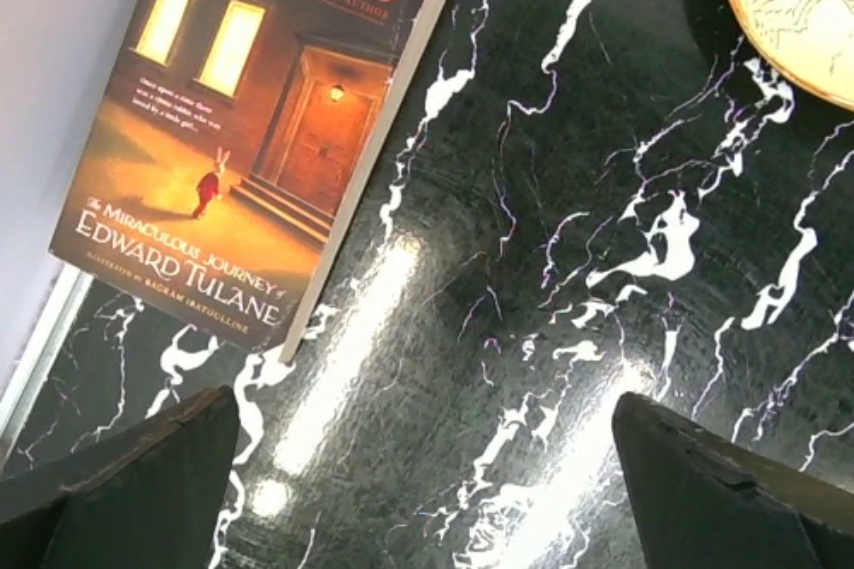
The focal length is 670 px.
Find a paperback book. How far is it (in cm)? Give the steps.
Position in the image: (262, 98)
Edge pixels: (120, 48), (376, 158)
Apparent span = √((376 - 120)² + (158 - 48)²) = 279 px
Physical span ≈ 12.9 cm
Distance = focal length · physical span / apparent span = 670 · 12.9 / 279 = 31.0 cm
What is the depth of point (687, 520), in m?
0.110
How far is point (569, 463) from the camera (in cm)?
32.1
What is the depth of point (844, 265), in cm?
29.8
